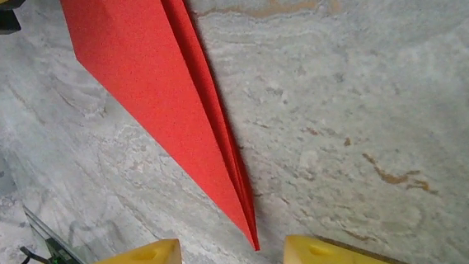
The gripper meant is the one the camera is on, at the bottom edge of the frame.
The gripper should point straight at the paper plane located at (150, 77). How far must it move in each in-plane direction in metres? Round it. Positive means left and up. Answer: (0.03, 0.04)
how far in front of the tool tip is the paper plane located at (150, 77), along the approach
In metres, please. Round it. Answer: 0.05
